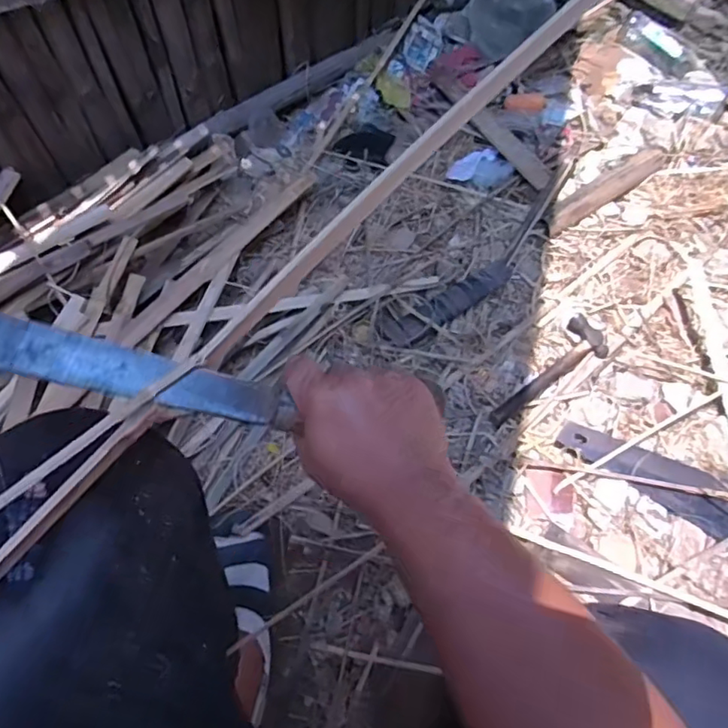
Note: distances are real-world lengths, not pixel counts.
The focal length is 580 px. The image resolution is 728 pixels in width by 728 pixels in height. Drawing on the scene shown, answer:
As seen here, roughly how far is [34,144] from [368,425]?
0.813 metres

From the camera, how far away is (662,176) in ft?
3.669

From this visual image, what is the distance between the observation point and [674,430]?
847mm

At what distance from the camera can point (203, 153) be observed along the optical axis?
1009 mm

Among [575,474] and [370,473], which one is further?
[575,474]

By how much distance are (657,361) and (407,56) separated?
2.743ft

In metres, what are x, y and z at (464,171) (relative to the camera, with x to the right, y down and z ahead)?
(0.188, -0.360, 1.090)

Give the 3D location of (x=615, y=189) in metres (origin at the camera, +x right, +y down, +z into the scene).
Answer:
(0.453, -0.315, 1.049)

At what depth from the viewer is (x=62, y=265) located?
84.5cm

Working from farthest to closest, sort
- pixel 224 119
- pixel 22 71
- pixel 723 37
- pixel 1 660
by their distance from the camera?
pixel 723 37, pixel 224 119, pixel 22 71, pixel 1 660

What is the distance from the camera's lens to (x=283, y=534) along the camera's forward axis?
30.15 inches

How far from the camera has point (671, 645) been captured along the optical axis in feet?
1.146

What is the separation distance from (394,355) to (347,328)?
0.089 m

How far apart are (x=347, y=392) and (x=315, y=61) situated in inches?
41.22

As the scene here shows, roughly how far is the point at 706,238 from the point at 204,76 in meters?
0.934

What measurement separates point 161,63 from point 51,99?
0.186 meters

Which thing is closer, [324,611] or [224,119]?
[324,611]

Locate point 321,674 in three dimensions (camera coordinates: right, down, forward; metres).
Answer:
(-0.052, 0.377, 0.706)

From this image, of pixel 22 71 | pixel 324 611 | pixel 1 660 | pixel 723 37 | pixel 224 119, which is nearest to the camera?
pixel 1 660

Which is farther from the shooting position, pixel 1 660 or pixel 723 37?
pixel 723 37

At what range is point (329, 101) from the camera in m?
1.197

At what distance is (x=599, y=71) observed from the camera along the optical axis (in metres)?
1.263

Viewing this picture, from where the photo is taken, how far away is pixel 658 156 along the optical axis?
3.669 feet
